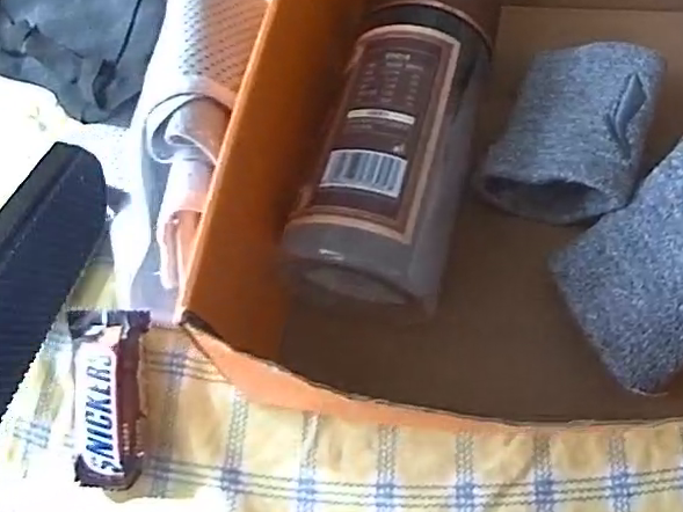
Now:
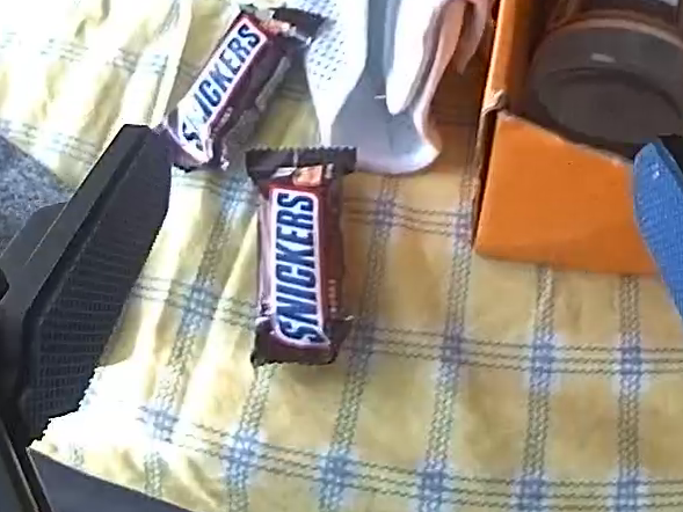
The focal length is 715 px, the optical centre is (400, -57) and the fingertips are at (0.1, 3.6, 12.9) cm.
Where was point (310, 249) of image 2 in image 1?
[109, 398]
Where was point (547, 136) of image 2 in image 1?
[237, 352]
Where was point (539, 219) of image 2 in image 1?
[275, 394]
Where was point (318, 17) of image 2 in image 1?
[121, 192]
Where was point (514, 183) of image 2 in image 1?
[235, 375]
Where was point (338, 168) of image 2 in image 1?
[134, 329]
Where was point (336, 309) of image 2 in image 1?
[130, 447]
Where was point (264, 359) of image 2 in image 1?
[82, 482]
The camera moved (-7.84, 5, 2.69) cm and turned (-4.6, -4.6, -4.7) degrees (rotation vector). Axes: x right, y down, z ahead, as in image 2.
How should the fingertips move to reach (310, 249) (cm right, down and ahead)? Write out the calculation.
Same point in image 1: (109, 398)
Lens distortion: too large to triangulate
Depth by eye ≈ 21.2 cm
Right of the camera ≈ -2.9 cm
Down from the camera ≈ 9.8 cm
Offset = (right, down, depth) - fingertips = (-2.9, 9.8, 21.2) - (0.1, 3.6, 12.9) = (-3.0, 6.2, 8.3) cm
Would closing now pinch that exact spot? no
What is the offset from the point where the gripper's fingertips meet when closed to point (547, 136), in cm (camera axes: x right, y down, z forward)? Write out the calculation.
Same point in image 1: (237, 352)
Lens distortion: too large to triangulate
Depth by eye ≈ 15.8 cm
Right of the camera ≈ 3.4 cm
Down from the camera ≈ 4.4 cm
Offset = (right, down, depth) - fingertips = (3.4, 4.4, 15.8) - (0.1, 3.6, 12.9) = (3.3, 0.8, 2.9) cm
Would closing now pinch that exact spot? no
